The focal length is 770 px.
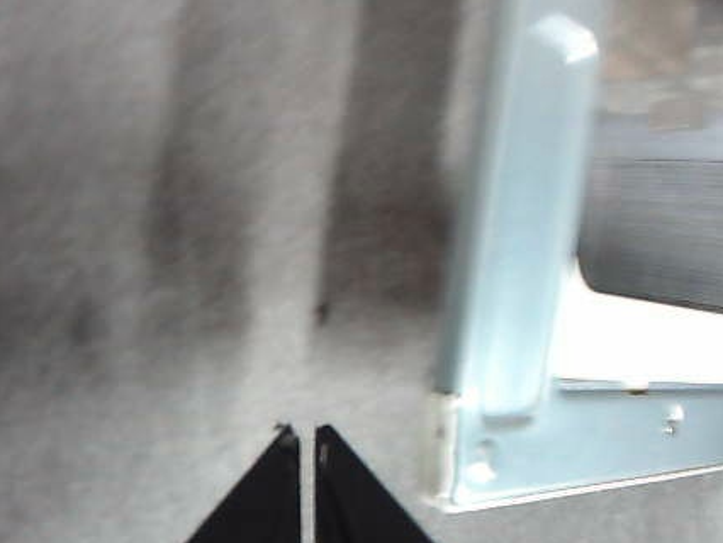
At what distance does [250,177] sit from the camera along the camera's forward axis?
0.484 feet

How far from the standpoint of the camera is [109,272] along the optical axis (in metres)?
0.129

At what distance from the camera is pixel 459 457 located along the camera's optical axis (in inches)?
5.16

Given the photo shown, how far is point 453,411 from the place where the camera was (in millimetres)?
131

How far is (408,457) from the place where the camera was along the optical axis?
0.190 meters

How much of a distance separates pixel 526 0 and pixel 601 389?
82 mm

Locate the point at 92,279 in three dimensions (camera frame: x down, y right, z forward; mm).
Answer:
(1, -45, 127)

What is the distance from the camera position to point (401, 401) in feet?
0.611

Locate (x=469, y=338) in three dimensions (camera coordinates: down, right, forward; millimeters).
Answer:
(11, 18, 131)

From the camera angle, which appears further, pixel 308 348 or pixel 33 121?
pixel 308 348

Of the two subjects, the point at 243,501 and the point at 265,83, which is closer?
the point at 243,501

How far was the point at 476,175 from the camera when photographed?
5.20 inches

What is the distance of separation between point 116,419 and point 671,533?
0.248m

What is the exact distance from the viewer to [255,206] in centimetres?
14.9

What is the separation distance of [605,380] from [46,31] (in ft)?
0.422

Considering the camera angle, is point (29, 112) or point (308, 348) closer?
point (29, 112)

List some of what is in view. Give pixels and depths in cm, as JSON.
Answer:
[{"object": "beige handle", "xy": [525, 195], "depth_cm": 13.7}]

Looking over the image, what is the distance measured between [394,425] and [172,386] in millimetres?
64
